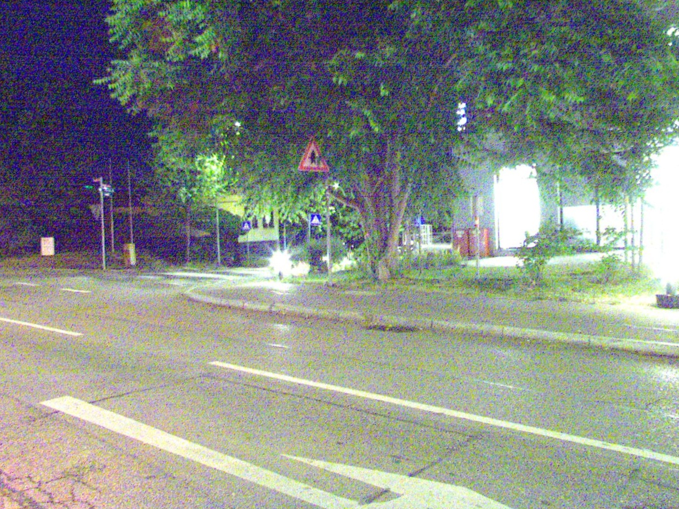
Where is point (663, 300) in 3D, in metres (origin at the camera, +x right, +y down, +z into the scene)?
(5.15, 0.71, 9.19)

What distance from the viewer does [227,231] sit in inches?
1548

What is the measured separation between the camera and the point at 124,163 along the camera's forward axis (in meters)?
37.3

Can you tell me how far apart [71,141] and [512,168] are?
86.9 ft

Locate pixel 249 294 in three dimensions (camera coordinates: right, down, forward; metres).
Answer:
(-1.90, 0.82, 12.19)

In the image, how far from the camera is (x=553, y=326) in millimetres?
7608

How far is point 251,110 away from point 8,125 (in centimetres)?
2302

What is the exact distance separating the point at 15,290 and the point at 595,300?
47.5 ft

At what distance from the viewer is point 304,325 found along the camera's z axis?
29.7ft

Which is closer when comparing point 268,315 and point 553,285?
point 268,315

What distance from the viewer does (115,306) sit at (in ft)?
39.6

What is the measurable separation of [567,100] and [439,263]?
11556 mm

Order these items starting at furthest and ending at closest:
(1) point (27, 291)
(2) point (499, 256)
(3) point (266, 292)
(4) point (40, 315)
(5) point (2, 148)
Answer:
(5) point (2, 148) → (2) point (499, 256) → (1) point (27, 291) → (3) point (266, 292) → (4) point (40, 315)

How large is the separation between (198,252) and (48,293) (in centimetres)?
2353

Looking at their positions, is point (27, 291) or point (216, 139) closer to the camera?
point (216, 139)

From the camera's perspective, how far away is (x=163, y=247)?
38364mm

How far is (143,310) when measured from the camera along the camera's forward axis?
11.2 meters

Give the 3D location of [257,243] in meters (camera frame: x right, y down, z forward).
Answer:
(-6.54, -0.87, 45.81)

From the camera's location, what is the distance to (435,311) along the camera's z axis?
29.6 ft

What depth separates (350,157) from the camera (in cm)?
1252

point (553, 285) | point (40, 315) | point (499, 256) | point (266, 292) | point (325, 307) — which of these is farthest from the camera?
point (499, 256)

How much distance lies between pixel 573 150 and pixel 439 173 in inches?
147
